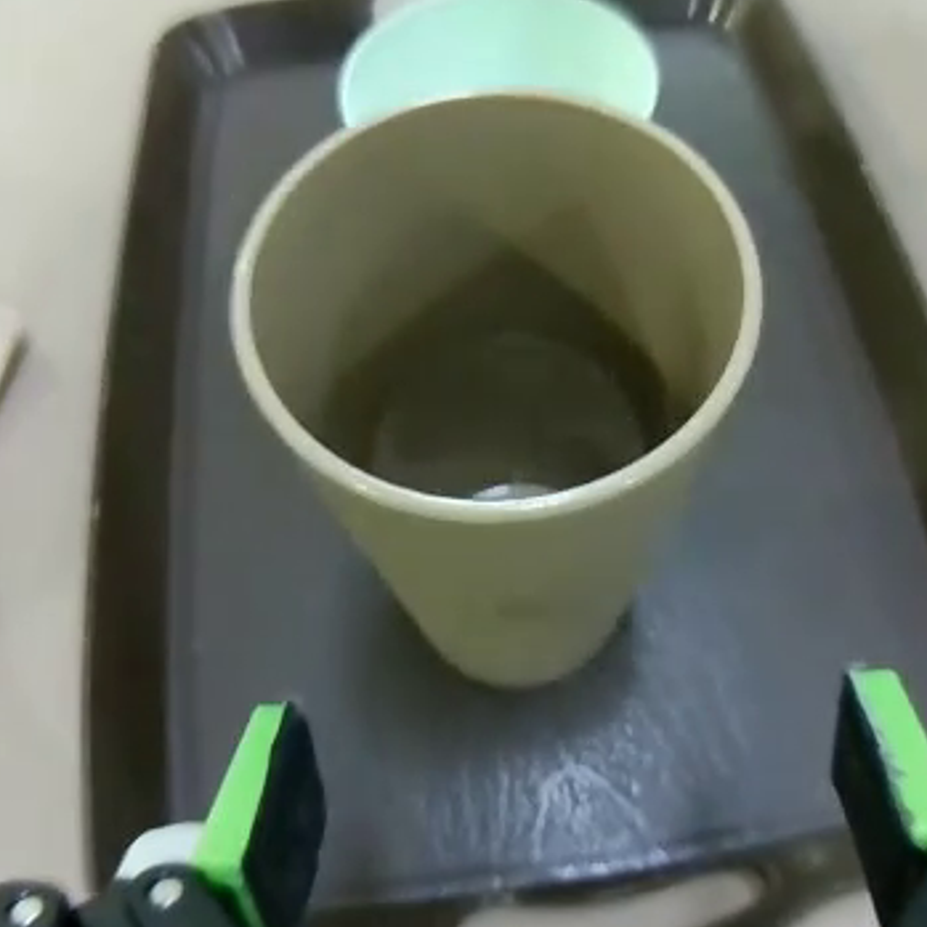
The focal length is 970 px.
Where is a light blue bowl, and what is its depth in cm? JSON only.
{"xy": [500, 35], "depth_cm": 36.4}
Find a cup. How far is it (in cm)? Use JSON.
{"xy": [500, 290], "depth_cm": 22.4}
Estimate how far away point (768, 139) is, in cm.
39.1
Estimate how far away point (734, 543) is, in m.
0.30
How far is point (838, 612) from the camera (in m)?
0.29
